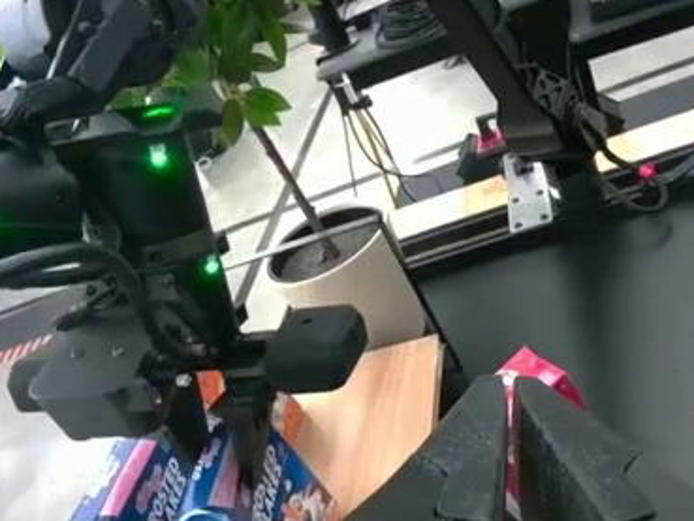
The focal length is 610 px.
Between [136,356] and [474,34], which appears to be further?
[474,34]

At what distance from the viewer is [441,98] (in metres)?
3.392

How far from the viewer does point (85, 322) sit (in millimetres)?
308

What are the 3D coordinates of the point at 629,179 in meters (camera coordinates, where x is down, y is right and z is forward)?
(-0.090, 0.310, 0.635)

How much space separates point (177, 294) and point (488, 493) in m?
0.269

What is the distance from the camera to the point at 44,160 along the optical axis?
280mm

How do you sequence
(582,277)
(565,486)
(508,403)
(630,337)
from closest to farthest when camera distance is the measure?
1. (565,486)
2. (508,403)
3. (630,337)
4. (582,277)

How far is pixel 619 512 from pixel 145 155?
11.09 inches

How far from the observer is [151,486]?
1.339ft

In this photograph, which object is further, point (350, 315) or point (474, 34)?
point (474, 34)

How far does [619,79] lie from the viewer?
102.69 inches

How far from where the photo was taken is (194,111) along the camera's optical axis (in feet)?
1.072

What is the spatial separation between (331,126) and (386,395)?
340.0 centimetres

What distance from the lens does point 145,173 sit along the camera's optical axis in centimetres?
30.3

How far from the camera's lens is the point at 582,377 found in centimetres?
48.7

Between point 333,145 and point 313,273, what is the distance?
3105mm

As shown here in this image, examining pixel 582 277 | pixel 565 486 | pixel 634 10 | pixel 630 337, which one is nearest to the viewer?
pixel 565 486

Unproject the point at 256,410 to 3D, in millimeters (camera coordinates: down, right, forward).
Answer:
(83, -48, 342)

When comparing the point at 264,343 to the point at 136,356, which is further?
the point at 264,343

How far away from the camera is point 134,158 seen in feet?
0.983

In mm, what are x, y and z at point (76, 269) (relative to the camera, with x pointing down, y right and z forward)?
(5, -119, 296)

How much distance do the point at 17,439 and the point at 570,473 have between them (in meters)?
3.107
